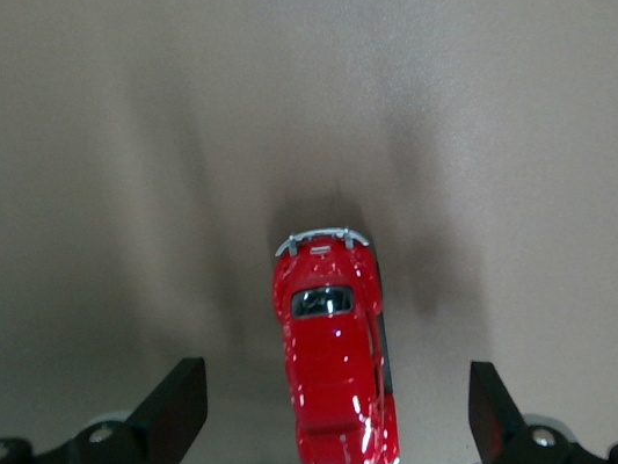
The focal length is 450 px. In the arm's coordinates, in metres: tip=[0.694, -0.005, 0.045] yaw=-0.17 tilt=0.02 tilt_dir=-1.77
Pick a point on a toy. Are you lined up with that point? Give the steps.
Toy: at (326, 276)
Where the gripper would land: (342, 370)
Gap right in the image ≈ -0.006 m
Gap up in the image ≈ 0.034 m
Image right, in the arm's axes = (cos(yaw), sin(yaw)) = (cos(-0.17), sin(-0.17)) = (0.986, -0.169)
Image up, in the arm's axes = (-sin(yaw), cos(yaw)) = (0.169, 0.986)
Move = gap right × image right + gap up × image up = -0.006 × (0.986, -0.169) + 0.034 × (0.169, 0.986) = (0.000, 0.035) m
New position = tip + move = (0.694, -0.005) + (0.000, 0.035) = (0.694, 0.030) m
Length of the move = √(0.000² + 0.035²) = 0.035 m
Lined up (within 0.02 m)? 0.035 ≥ 0.02, so no
